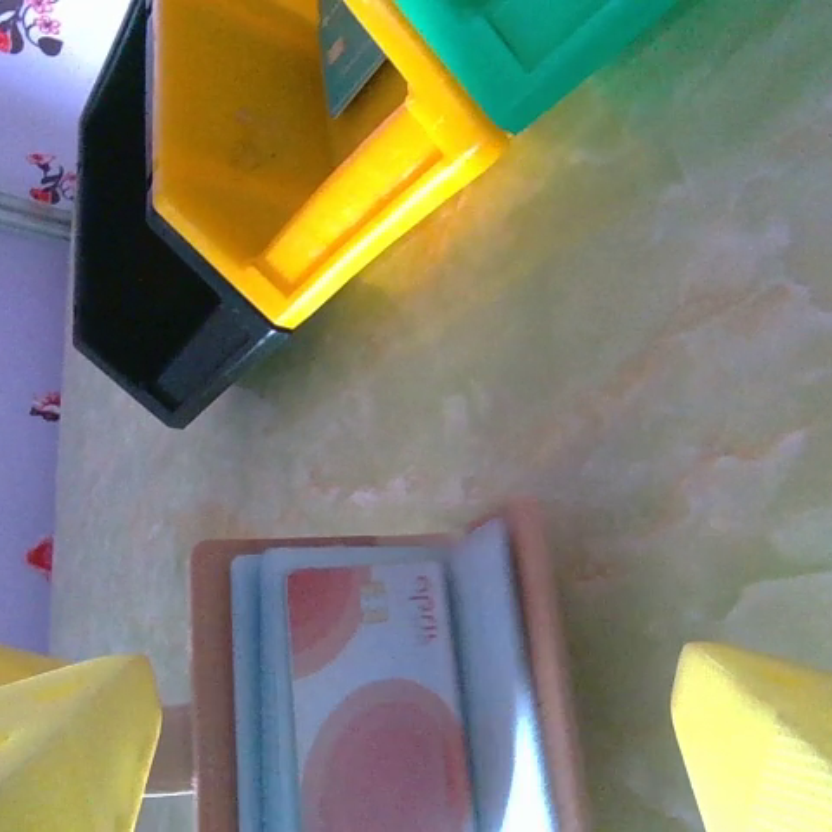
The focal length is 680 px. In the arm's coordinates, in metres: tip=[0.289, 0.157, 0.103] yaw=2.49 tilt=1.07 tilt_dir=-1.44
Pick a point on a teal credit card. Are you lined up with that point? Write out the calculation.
Teal credit card: at (351, 52)
Spot straight below the gripper: (742, 637)
Error right in the picture ≈ -0.122 m
Error up in the picture ≈ 0.230 m
Picture right, in the arm's axes = (cos(yaw), sin(yaw)) = (cos(2.49), sin(2.49)) = (-0.795, 0.606)
Picture up, in the arm's axes = (-sin(yaw), cos(yaw)) = (-0.606, -0.795)
Move = error right × picture right + error up × picture up = -0.122 × (-0.795, 0.606) + 0.230 × (-0.606, -0.795) = (-0.042, -0.257) m
Target = tip + move = (0.289, 0.157) + (-0.042, -0.257) = (0.247, -0.100) m
Length of the move = √((-0.042)² + (-0.257)²) = 0.260 m
Lined up (within 0.02 m)? 0.260 ≥ 0.02, so no
